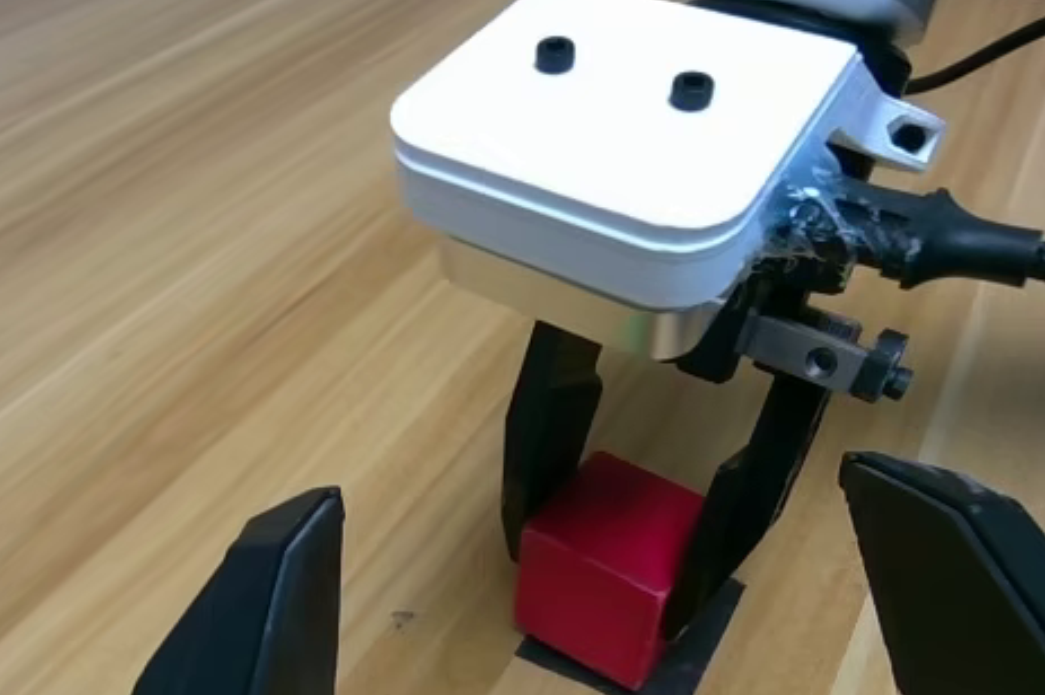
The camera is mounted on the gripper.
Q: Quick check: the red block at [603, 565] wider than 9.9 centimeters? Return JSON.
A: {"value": false}
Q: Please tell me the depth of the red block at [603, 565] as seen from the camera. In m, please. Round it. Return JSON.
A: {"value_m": 0.22}
